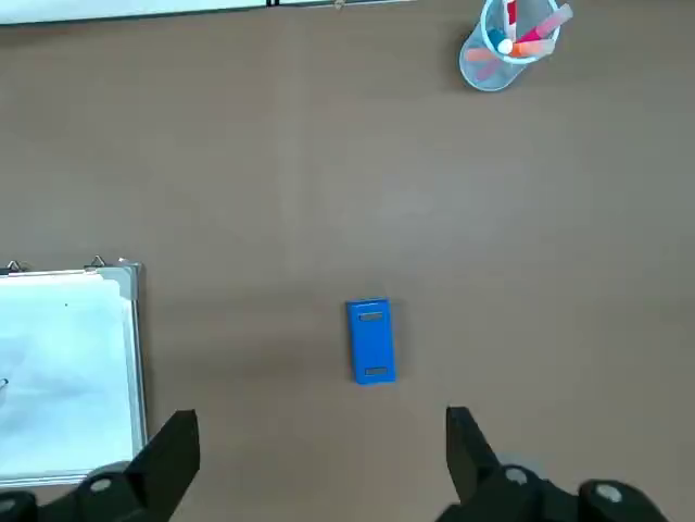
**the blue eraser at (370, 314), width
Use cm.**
5.5 centimeters.

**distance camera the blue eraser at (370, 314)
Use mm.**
541 millimeters.

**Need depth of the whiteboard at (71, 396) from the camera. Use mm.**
576 millimeters.

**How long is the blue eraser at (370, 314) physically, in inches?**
4.3 inches.

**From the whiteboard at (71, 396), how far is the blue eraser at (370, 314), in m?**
0.430 meters.

